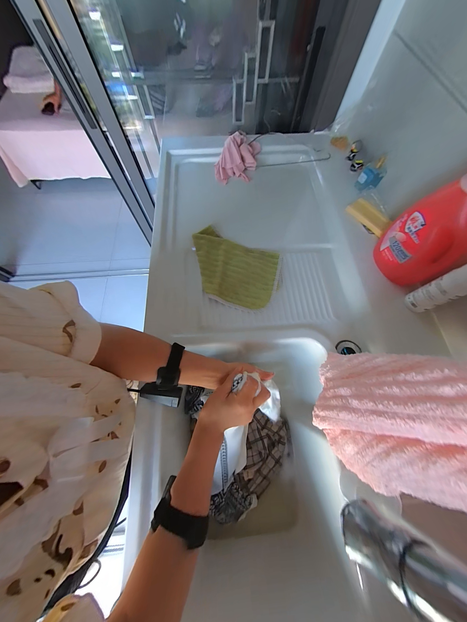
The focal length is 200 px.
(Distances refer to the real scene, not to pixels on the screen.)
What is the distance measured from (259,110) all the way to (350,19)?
10.57 inches

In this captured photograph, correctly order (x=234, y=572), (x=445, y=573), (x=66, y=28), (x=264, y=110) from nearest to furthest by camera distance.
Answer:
(x=445, y=573)
(x=234, y=572)
(x=66, y=28)
(x=264, y=110)

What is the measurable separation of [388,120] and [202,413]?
0.89 m

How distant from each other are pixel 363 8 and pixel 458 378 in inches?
32.70

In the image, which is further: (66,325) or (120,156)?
(120,156)

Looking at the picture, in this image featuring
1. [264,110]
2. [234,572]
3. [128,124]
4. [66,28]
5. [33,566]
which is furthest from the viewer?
[128,124]

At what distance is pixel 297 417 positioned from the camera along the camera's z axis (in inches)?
21.76

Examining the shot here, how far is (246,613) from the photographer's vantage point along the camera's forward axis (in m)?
0.32

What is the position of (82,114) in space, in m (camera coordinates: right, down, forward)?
(-0.502, -0.653, 0.655)

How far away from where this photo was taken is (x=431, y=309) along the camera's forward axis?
1.396 feet

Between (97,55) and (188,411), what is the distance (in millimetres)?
986

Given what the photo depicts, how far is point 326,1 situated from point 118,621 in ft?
3.71

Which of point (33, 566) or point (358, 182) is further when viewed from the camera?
point (358, 182)

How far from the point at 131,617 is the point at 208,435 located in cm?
16.6

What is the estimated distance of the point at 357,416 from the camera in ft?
0.82

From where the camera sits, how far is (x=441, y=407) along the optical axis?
0.17 meters

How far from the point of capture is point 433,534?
0.821 feet

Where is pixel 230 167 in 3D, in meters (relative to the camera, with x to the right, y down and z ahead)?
(-0.008, -0.449, 0.615)

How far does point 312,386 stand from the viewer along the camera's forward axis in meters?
0.52

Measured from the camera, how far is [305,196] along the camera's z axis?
714mm

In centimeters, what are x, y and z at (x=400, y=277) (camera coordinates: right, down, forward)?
(39.5, -7.9, 46.5)

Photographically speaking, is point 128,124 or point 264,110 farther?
point 128,124

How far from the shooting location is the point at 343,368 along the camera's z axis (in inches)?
13.37
